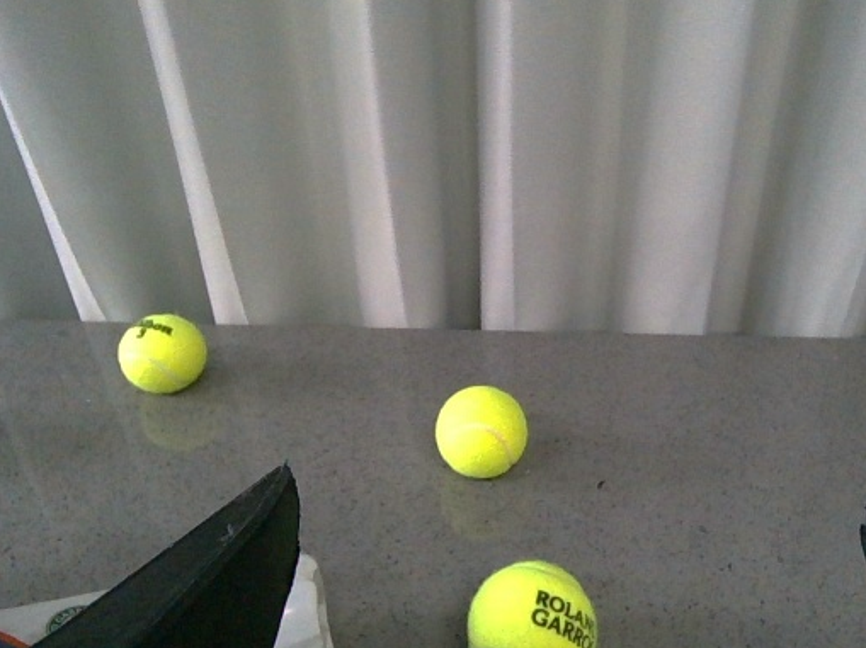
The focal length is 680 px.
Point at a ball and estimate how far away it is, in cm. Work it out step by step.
Location: (531, 614)
Edge pixels: (468, 631), (596, 631)
Apparent size = 596 - 468 = 128 px
Real size ~ 6.6 cm
Distance from the camera = focal length * real size / apparent size = 680 * 6.6 / 128 = 35.1 cm
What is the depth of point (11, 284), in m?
0.72
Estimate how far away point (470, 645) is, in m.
0.35
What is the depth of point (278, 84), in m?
0.61
